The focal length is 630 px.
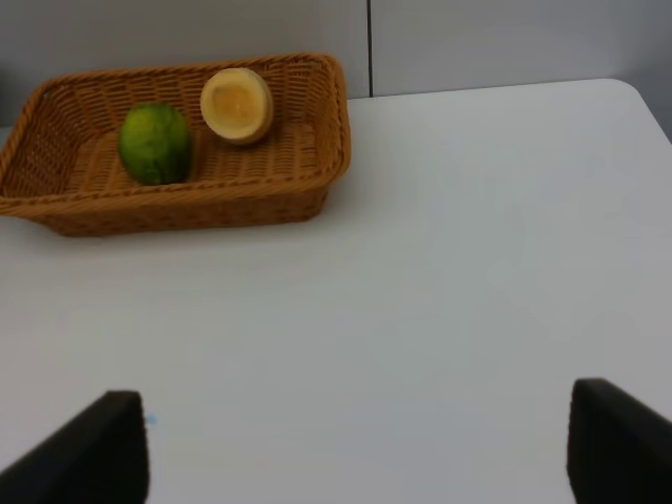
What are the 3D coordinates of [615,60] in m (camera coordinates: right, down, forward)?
(0.284, -0.198, 0.644)

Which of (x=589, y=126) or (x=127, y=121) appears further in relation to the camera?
(x=589, y=126)

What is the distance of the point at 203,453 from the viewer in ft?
1.33

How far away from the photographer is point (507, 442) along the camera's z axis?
395mm

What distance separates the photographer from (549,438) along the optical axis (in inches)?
15.55

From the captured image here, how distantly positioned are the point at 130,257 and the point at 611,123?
1.516 feet

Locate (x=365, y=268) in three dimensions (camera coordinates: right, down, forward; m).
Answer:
(0.025, 0.009, 0.506)

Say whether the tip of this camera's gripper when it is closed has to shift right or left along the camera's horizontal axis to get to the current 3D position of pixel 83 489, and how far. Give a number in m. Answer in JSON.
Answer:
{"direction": "left", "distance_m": 0.042}

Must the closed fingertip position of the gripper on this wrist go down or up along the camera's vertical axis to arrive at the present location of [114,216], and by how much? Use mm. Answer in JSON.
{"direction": "up", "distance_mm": 63}

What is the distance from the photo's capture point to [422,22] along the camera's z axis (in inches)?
23.84

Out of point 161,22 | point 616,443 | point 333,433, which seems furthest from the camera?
point 161,22

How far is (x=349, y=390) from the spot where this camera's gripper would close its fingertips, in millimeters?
316

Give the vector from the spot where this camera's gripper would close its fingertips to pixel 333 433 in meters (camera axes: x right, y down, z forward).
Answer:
(-0.005, 0.083, 0.288)

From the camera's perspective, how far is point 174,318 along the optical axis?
19.10 inches

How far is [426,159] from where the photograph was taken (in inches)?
23.50

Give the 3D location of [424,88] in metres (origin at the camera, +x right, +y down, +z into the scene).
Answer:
(0.094, -0.176, 0.664)

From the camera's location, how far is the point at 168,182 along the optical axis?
1.815ft

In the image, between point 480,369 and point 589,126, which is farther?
point 589,126

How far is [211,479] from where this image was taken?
394 mm

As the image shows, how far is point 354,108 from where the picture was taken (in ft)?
2.18

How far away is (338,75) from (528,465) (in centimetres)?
36.9

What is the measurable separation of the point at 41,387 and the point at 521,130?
473 millimetres

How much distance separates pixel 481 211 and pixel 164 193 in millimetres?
262

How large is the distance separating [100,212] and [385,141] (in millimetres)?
274

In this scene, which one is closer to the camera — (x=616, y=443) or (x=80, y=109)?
(x=616, y=443)

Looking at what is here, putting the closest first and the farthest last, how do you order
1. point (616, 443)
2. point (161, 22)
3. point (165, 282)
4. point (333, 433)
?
point (616, 443), point (333, 433), point (165, 282), point (161, 22)

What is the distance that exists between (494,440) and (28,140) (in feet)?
1.46
